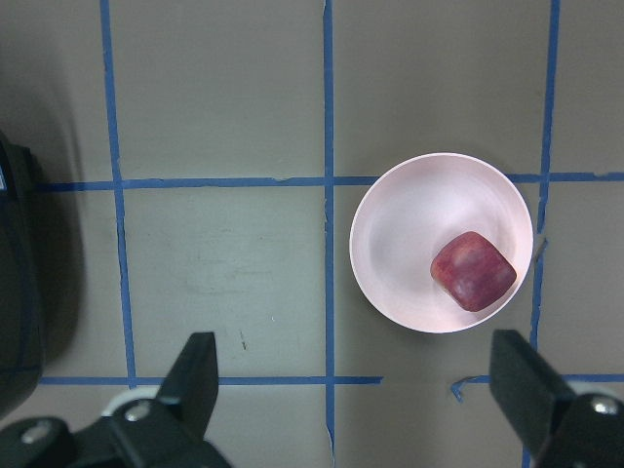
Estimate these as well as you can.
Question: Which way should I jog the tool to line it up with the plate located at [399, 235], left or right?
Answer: right

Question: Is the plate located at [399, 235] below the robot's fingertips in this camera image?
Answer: no

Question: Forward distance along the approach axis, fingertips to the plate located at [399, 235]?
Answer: approx. 356 millimeters

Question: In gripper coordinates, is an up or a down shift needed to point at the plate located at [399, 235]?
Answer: down

